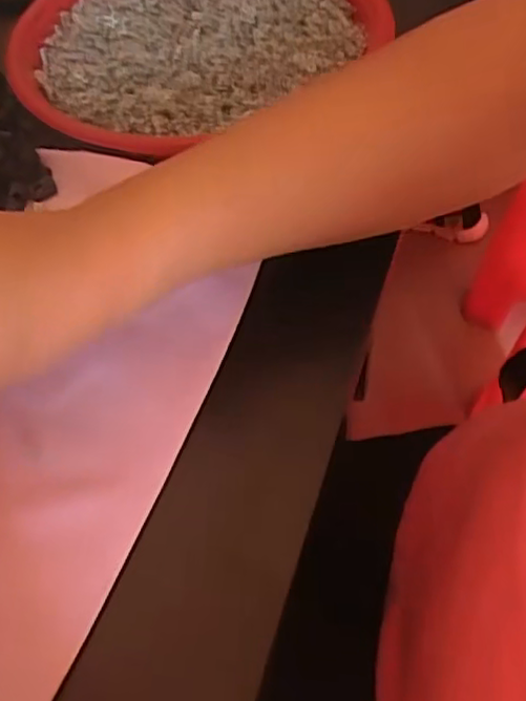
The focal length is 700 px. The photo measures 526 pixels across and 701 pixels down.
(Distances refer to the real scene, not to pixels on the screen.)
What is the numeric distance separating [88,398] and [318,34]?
27.7 cm

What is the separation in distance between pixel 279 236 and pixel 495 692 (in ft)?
0.605

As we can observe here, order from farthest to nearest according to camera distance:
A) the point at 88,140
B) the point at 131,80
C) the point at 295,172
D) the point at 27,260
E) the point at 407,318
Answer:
the point at 407,318, the point at 131,80, the point at 88,140, the point at 295,172, the point at 27,260

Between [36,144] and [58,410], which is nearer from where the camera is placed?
[58,410]

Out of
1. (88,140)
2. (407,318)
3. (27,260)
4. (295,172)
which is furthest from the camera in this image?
(407,318)

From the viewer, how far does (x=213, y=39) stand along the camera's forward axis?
1.391 feet

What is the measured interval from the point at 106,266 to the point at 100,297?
13 millimetres

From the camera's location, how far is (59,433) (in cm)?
29.8

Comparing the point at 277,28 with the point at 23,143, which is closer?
the point at 23,143

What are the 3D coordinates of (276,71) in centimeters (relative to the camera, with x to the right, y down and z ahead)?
(0.8, -16.9, 41.4)

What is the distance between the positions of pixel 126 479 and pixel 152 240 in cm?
9.7

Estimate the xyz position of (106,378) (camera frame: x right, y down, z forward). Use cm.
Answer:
(-7.0, 1.2, 31.3)

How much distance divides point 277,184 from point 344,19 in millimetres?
222

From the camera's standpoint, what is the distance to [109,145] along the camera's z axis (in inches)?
14.60

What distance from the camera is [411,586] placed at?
38.3 centimetres

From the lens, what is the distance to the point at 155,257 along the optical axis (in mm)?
266

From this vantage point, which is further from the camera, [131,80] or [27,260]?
[131,80]

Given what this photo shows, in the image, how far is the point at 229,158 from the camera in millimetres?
275

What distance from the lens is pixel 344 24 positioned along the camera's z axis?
0.435 meters

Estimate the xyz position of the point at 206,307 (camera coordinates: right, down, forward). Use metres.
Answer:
(-0.027, -0.020, 0.330)

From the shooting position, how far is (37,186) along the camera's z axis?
0.374m

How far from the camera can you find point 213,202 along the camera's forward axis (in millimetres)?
265

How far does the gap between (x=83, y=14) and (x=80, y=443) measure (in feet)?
1.012
